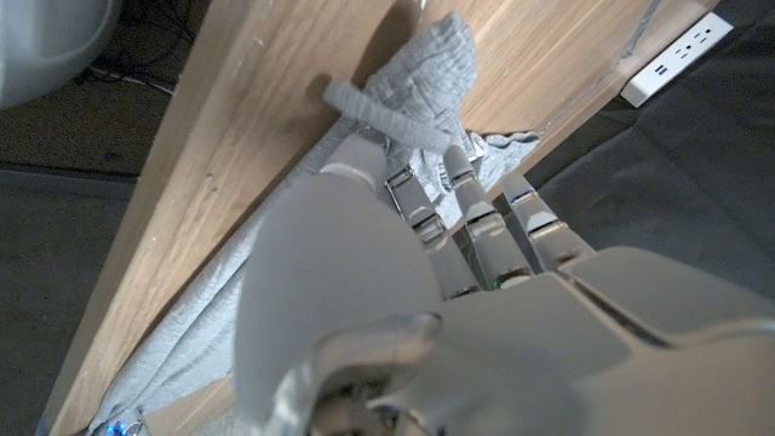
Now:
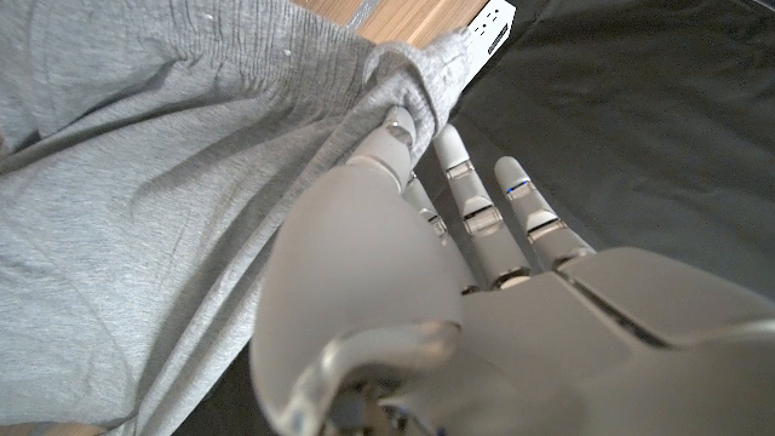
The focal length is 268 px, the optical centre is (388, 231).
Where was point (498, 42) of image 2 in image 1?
[698, 57]
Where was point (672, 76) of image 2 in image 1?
out of view
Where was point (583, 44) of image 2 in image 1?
out of view
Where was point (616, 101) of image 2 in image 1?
out of view
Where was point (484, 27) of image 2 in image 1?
[687, 48]
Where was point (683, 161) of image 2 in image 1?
out of view
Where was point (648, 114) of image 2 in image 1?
out of view
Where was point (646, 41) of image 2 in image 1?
out of view
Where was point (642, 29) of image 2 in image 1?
out of view
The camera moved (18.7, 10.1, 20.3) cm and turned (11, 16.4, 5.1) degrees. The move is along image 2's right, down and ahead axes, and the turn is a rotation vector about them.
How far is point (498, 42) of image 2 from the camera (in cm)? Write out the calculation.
Match in image 1: (698, 57)
Lens distortion: small, but non-square pixels can throw off triangulation
Depth ≈ 52.4 cm
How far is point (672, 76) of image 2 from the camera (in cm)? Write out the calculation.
Match in image 1: out of view, so can't triangulate
Depth ≈ 44.7 cm
